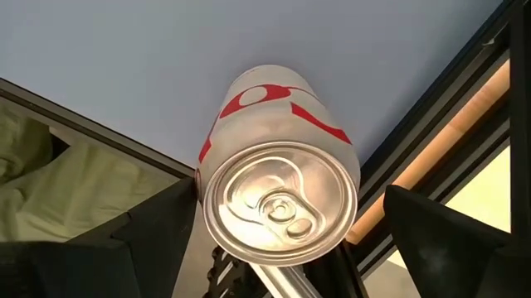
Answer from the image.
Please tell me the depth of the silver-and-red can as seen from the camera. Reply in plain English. That's 0.095 metres.
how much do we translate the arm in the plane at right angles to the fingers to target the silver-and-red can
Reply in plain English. It needs 0.007 metres to the left and 0.012 metres up.
